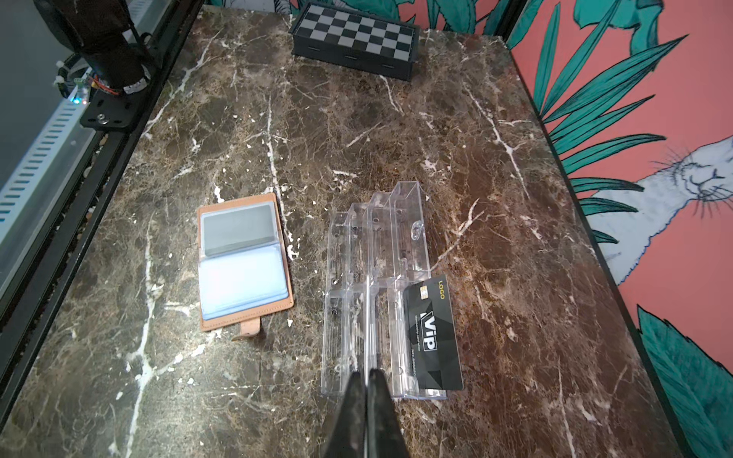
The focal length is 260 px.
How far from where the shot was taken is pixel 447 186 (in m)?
0.417

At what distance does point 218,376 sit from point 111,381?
0.345ft

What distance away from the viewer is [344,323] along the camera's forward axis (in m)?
0.312

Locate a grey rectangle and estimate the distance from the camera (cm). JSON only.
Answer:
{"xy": [237, 228], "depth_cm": 34.0}

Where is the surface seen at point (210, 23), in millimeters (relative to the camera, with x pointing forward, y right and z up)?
(539, -322, 418)

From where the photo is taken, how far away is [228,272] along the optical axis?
0.313 m

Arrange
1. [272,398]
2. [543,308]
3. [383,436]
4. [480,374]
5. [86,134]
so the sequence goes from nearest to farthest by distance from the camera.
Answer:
[383,436]
[272,398]
[480,374]
[543,308]
[86,134]

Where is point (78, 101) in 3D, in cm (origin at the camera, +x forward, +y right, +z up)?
(40.9, -45.4, 20.0)

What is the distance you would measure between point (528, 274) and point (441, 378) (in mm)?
239

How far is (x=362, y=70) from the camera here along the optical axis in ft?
1.704

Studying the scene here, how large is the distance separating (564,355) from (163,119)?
0.666 metres

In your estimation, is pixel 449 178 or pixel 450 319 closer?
pixel 450 319

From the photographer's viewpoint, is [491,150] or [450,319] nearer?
[450,319]

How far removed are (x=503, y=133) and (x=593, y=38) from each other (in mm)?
193

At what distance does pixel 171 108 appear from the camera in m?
0.430

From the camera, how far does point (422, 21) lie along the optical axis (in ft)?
2.107

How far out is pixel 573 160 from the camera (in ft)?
1.549

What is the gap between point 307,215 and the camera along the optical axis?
37.0 centimetres
